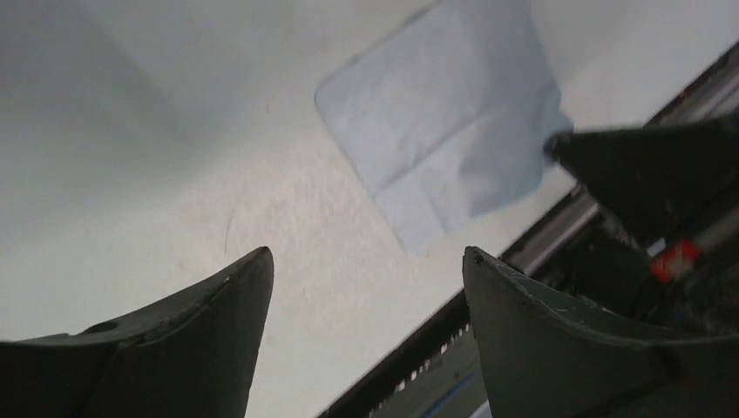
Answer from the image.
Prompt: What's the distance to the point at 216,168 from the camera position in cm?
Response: ~17.6 centimeters

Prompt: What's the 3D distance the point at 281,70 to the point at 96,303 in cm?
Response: ~13.9 centimeters

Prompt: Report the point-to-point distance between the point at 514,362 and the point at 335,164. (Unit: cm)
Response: ~13.9 centimeters

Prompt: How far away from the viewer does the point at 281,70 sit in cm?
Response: ~17.4 centimeters

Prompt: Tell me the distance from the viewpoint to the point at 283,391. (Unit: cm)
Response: ~25.0 centimeters

